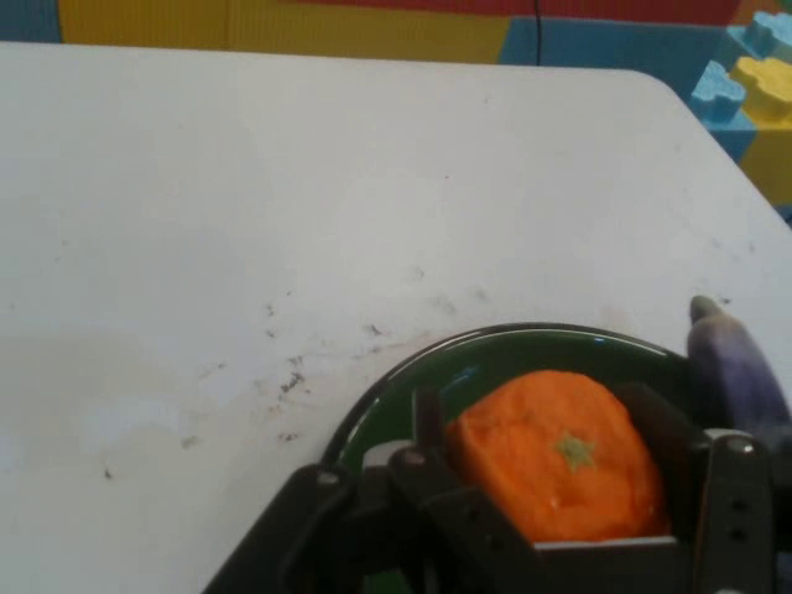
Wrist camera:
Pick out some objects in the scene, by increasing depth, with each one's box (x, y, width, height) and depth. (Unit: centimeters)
purple eggplant: [687, 296, 103, 141], 28.9 cm
dark green plate: [323, 324, 371, 270], 30.8 cm
yellow toy block: [58, 0, 170, 50], 72.1 cm
yellow toy block: [229, 0, 280, 63], 74.6 cm
light blue toy block: [499, 17, 38, 49], 84.7 cm
light blue toy block: [541, 17, 184, 83], 92.5 cm
light blue toy block: [688, 61, 68, 101], 104.3 cm
light blue toy block: [714, 11, 78, 60], 124.7 cm

